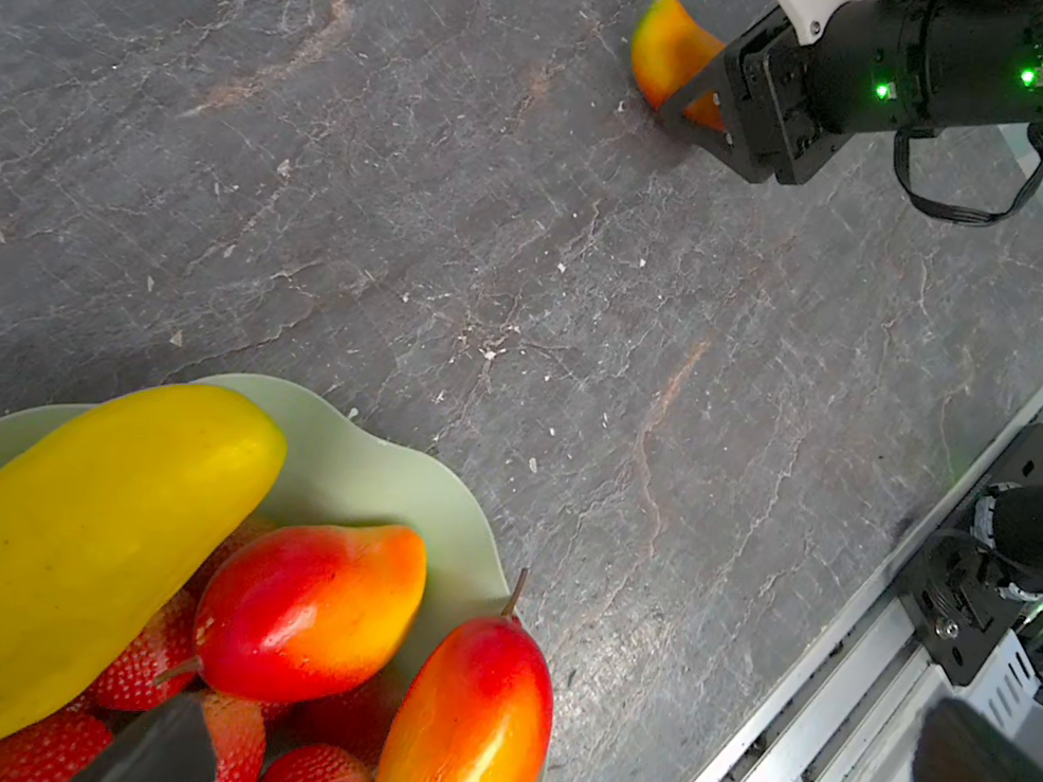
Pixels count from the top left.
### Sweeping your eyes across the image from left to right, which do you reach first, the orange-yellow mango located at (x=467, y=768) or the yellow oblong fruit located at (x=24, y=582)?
the yellow oblong fruit

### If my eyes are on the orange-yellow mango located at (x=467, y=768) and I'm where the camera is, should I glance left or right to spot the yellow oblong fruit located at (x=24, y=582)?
left

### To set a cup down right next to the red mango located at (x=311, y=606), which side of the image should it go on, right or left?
left

